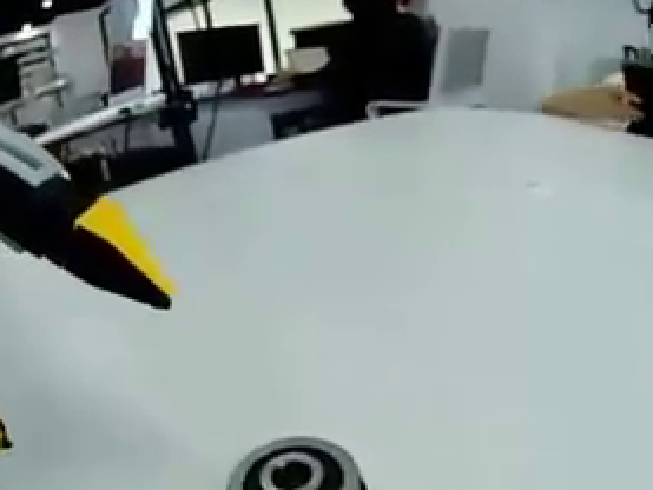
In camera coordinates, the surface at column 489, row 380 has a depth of 8in.
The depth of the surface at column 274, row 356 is 9in.
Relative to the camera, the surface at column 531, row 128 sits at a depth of 27in.
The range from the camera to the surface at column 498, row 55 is 71in.
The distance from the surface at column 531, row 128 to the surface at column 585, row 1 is 52in.
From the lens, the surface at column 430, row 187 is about 18in away.
